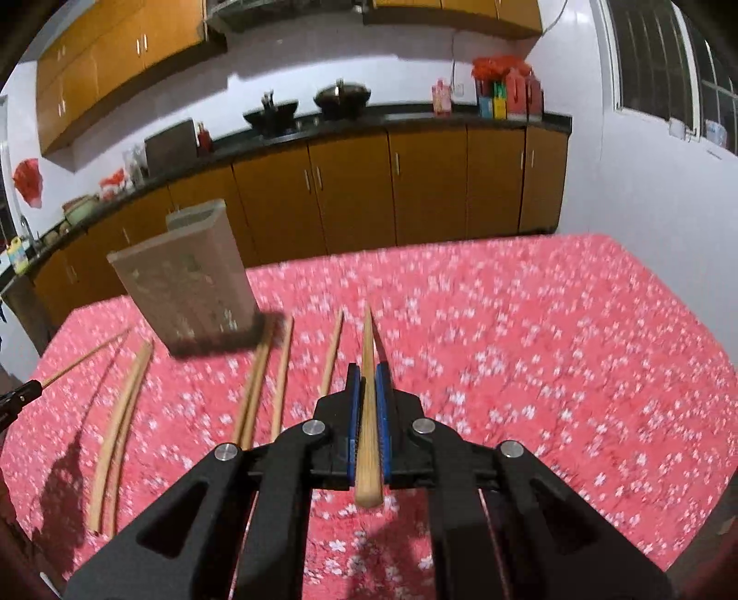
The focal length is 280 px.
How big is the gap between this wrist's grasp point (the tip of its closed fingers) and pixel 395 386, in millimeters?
114

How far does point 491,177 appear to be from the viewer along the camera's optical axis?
136.6 cm

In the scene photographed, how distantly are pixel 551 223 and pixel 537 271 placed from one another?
5.467ft

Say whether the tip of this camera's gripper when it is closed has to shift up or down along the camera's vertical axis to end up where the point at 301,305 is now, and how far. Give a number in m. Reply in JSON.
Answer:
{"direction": "up", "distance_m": 0.029}

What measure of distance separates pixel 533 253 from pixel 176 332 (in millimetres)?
499

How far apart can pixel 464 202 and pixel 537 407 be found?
1.452m

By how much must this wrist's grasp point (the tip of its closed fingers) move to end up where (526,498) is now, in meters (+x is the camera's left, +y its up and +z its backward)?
(-0.034, -0.008, 0.085)

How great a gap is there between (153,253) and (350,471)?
24.7cm

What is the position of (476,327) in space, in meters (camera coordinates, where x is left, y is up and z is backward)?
(-0.111, -0.029, -0.278)

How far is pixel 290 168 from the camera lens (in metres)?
1.210

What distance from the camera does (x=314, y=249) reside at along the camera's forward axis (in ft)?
4.884

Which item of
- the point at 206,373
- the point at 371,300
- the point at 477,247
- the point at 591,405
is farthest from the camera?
the point at 477,247

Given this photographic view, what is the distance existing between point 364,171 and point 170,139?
1.402 meters

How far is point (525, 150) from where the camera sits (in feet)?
4.176

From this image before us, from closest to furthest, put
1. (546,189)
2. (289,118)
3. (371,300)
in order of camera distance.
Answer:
(371,300) < (289,118) < (546,189)

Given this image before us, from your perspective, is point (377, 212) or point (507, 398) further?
point (377, 212)

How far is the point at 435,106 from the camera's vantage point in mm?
1514

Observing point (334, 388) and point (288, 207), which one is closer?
point (334, 388)

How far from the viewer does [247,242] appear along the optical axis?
139.1cm

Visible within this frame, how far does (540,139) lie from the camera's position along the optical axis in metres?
1.237

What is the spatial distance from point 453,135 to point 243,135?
1.285 metres

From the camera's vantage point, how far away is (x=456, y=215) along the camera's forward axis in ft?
4.876

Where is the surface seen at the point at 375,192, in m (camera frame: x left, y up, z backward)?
(-0.035, 0.533, -1.353)

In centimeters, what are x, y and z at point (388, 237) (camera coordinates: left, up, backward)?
(-10.5, 33.4, -151.9)

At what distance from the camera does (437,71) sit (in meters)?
1.415

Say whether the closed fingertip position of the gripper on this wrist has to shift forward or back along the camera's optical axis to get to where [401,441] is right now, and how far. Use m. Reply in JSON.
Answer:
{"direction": "back", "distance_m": 0.057}

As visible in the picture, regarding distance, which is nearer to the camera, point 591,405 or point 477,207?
point 591,405
